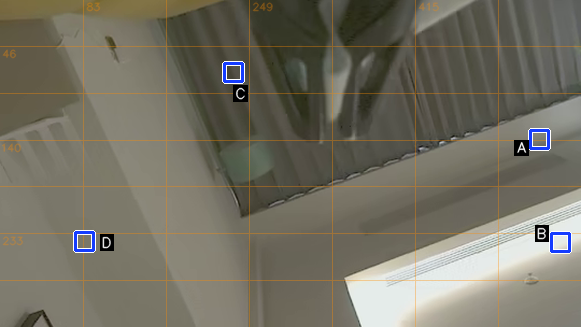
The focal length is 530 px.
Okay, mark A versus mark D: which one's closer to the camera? Mark D.
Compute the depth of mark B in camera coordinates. 2.89 m.
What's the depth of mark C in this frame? 3.55 m.
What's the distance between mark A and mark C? 2.28 m.
